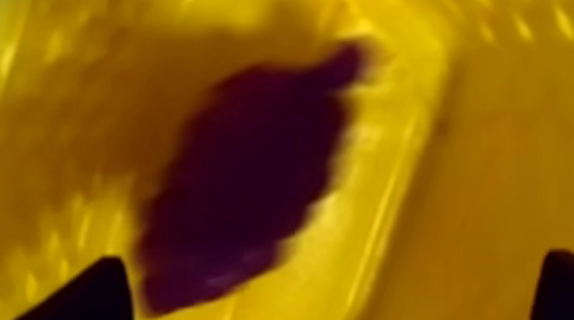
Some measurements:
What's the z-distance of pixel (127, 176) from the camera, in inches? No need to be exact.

10

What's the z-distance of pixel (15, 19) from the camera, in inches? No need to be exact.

6

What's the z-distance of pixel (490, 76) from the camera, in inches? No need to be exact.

9

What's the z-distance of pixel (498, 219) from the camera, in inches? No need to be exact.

9

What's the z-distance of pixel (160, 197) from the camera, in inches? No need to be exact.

10

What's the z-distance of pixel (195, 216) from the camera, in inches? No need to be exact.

10

